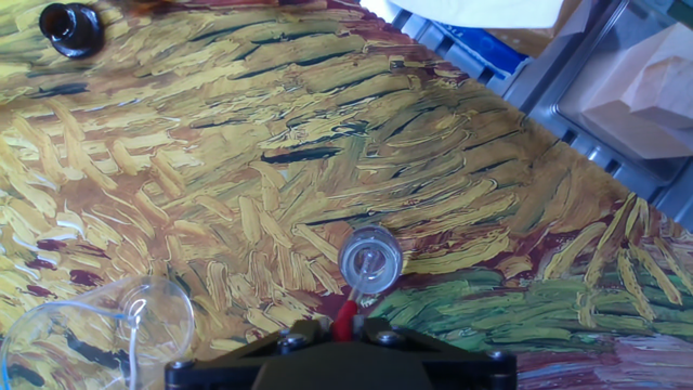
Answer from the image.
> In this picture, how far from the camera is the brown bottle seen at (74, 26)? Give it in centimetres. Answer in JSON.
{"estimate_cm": 38.3}
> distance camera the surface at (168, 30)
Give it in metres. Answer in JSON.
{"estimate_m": 0.396}
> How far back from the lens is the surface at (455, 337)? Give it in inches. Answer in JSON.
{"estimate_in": 15.1}
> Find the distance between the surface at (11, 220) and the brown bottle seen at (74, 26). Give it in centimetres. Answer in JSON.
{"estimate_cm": 16.8}
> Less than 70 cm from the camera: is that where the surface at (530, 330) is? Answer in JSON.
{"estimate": true}
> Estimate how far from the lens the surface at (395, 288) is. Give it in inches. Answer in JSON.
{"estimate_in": 15.3}
